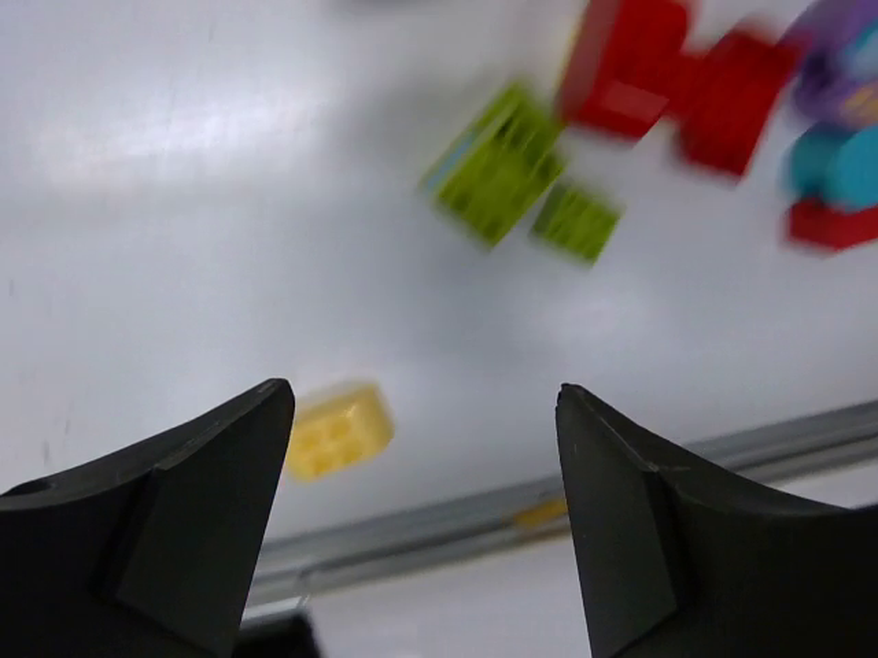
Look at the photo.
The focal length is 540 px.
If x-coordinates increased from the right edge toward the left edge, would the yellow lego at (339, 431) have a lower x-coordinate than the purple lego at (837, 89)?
no
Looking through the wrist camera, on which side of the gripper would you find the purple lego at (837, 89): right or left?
right
